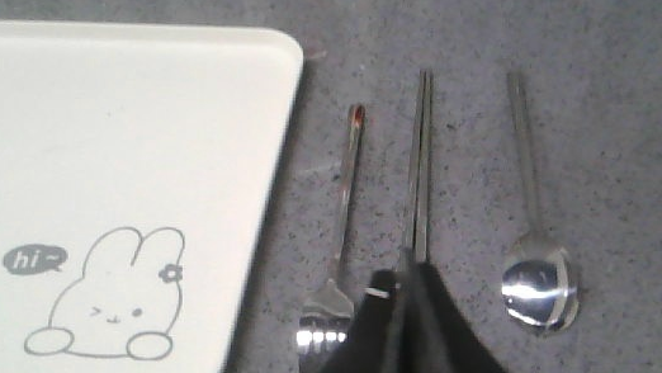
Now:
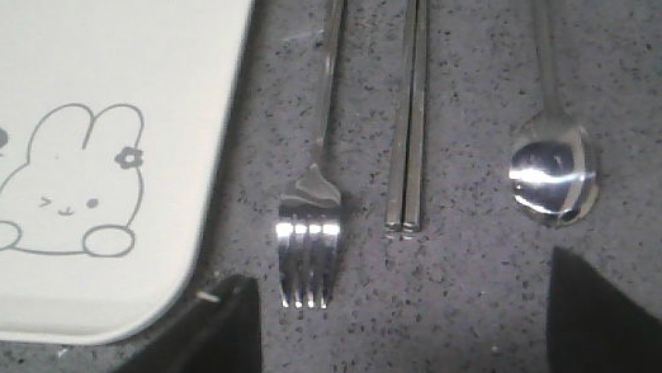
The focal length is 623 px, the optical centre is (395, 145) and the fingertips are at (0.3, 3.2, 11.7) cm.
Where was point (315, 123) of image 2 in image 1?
[332, 243]
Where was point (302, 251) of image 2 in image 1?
[319, 355]
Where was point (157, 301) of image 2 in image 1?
out of view
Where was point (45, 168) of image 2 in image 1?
[97, 282]
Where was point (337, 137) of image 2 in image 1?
[351, 256]
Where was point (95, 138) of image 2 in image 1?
[142, 257]
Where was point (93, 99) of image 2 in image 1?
[142, 223]
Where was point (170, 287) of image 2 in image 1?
out of view
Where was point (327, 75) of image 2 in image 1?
[343, 202]
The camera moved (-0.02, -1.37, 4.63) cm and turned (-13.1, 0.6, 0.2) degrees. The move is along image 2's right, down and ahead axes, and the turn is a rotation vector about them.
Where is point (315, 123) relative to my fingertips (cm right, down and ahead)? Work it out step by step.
Same point in image 1: (332, 243)
Lens distortion: small
Without the rotation = (332, 243) rotated by (13.1, -0.6, -0.2) degrees = (326, 100)
Shift in y = 100 - 123 = -23 px
Pixels from centre = 100 - 145 = -45 px
Depth = (focal length · move down - pixels from centre · move ahead) / shift = (623 · (-1.37) - (-45) · 4.63) / (-23) = (-853.51 - (-208.35)) / (-23) = -645.16 / (-23) = 28.1 cm
Right of the camera = (x - centre x) · depth / focal length = (315 - 395) · 28.1 / 623 = -3.6 cm
Down from the camera = (y - centre y) · depth / focal length = (123 - 145) · 28.1 / 623 = -1.0 cm
From the fingertips = (right, down, depth) - fingertips = (-3.6, -1.0, 28.1) - (0.3, 3.2, 11.7) = (-3.9, -4.2, 16.4) cm
Would the fingertips close on that exact spot? no
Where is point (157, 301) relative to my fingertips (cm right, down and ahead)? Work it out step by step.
Same point in image 1: out of view, so can't triangulate
Depth by eye ≈ 22.8 cm
Right of the camera = (x - centre x) · depth / focal length = (157 - 395) · 22.8 / 623 = -8.7 cm
Down from the camera = (y - centre y) · depth / focal length = (301 - 145) · 22.8 / 623 = 5.7 cm
From the fingertips = (right, down, depth) - fingertips = (-8.7, 5.7, 22.8) - (0.3, 3.2, 11.7) = (-9.0, 2.5, 11.1) cm
Would the fingertips close on that exact spot? no
